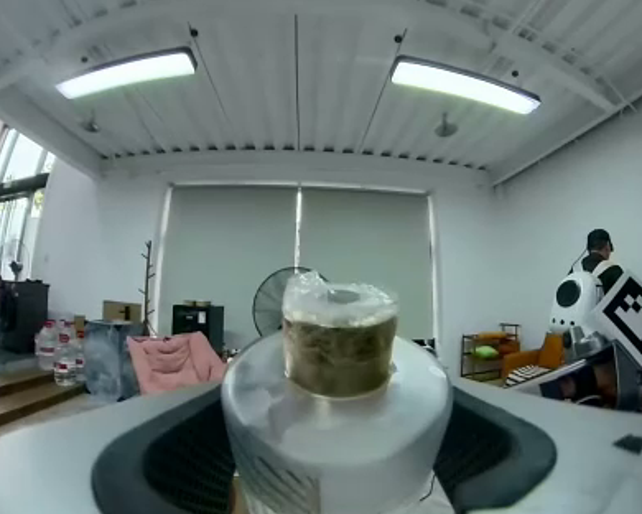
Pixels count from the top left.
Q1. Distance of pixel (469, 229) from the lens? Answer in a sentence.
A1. The range from the camera to pixel (469, 229) is 10.0 feet.

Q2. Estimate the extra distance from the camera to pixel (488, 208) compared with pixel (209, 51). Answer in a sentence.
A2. Behind pixel (209, 51), at a greater camera distance, sits pixel (488, 208), by 5.2 feet.

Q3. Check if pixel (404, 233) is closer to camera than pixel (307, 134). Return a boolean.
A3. False

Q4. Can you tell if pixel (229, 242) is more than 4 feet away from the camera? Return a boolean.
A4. True

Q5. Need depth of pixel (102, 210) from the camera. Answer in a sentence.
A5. The distance between the lens and pixel (102, 210) is 9.2 feet.

